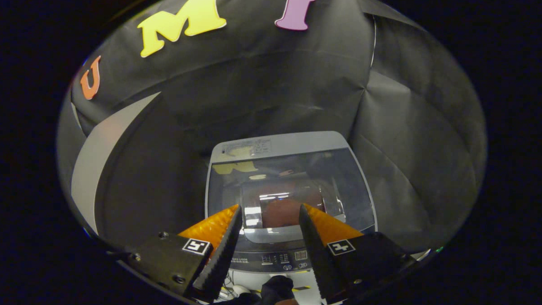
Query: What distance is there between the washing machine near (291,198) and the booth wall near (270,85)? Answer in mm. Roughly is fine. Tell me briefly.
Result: I get 571 millimetres.
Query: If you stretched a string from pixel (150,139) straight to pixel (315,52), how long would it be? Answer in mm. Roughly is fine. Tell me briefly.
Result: About 659 millimetres.
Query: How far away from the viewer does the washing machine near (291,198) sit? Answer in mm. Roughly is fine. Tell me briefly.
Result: The washing machine near (291,198) sits about 263 millimetres away.
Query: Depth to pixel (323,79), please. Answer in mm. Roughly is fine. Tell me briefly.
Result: It's 554 millimetres away.
